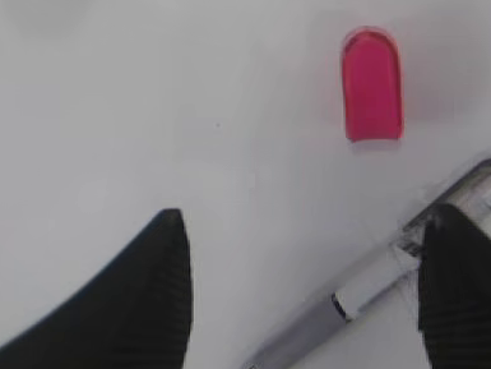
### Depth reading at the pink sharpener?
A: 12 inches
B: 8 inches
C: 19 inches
B

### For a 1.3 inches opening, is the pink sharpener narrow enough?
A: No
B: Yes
B

